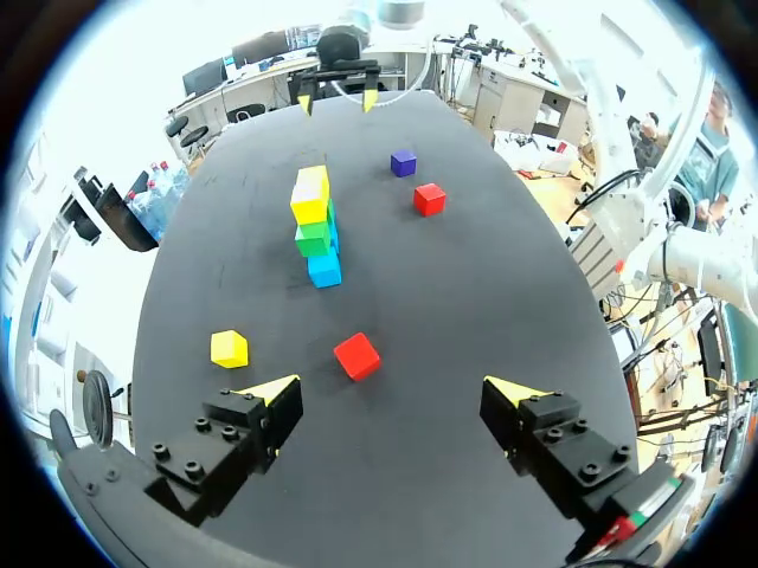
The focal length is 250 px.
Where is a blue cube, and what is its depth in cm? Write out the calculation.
Pixel: (325, 272)
Opposite edges: (309, 274), (339, 264)
Apparent size = √((339 − 309)² + (274 − 264)²) = 32 px
Real size ≈ 3.3 cm
Depth = focal length × real size / apparent size = 250 × 3.3 / 32 = 25.8 cm
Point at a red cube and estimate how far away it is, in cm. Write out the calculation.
Pixel: (357, 355)
Opposite edges: (343, 366), (372, 347)
Apparent size = √((372 − 343)² + (366 − 347)²) = 35 px
Real size ≈ 3.0 cm
Depth = focal length × real size / apparent size = 250 × 3.0 / 35 = 21.4 cm
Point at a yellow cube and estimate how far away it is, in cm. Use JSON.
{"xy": [227, 343], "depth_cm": 20.5}
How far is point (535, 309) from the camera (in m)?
0.258
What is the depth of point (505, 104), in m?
1.361
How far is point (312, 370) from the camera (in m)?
0.226
